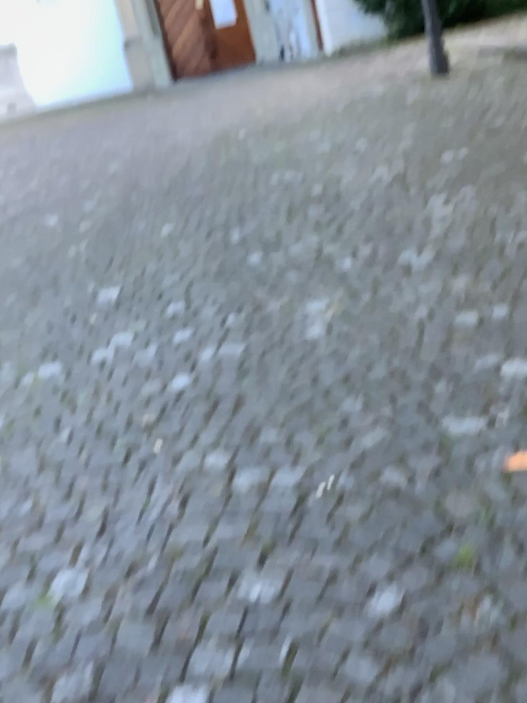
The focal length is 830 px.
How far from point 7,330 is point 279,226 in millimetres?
1592

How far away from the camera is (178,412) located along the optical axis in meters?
2.89

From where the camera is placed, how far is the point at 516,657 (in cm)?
161

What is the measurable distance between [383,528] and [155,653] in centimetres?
60

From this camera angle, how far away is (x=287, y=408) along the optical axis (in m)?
2.73

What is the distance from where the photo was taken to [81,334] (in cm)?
381

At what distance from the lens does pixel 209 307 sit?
378cm

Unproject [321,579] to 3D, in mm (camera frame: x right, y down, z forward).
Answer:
(134, 517, 1934)

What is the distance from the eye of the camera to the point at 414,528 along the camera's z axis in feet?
6.62

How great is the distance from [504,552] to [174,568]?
796mm

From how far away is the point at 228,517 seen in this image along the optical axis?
2.24m

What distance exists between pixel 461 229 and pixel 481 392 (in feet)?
5.23

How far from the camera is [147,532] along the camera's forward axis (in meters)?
2.27

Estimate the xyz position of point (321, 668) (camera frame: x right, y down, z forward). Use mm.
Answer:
(117, 626, 1695)

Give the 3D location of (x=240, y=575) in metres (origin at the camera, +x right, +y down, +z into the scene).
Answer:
(-0.05, 0.53, 2.02)

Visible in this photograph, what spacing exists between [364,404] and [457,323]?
603mm

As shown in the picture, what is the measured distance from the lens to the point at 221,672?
1.76 m
